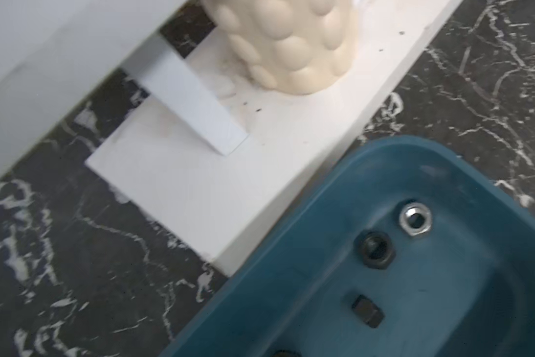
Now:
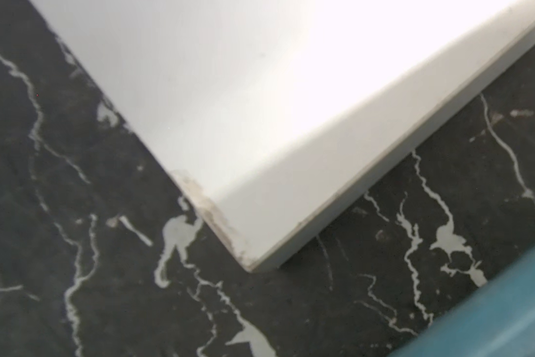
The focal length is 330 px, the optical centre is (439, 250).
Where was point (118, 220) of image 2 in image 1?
[179, 281]
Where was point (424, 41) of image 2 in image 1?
[281, 183]
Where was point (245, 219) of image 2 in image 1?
[226, 261]
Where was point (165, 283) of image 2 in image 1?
[200, 300]
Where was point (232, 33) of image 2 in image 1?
[213, 201]
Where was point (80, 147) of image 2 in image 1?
[162, 258]
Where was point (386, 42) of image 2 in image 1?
[268, 187]
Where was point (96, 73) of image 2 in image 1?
[169, 228]
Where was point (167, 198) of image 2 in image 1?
[197, 267]
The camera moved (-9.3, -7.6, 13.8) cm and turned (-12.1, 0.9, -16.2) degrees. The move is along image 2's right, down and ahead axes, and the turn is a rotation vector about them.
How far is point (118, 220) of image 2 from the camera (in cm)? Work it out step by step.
In image 1: (179, 281)
Lens distortion: small
Corrected for the turn = (179, 281) rotated by (12.1, -0.9, 16.2) degrees = (175, 134)
Shift in y = 134 - 220 = -86 px
Pixels from centre = 134 - 250 = -116 px
Depth = (focal length * move down - pixels from centre * move ahead) / shift = (330 * (-7.6) - (-116) * 13.8) / (-86) = (-2508 - (-1600.8)) / (-86) = -907.2 / (-86) = 10.5 cm
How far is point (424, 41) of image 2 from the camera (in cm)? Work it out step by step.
In image 1: (281, 183)
Lens distortion: small, but non-square pixels can throw off triangulation
Depth by eye ≈ 9.0 cm
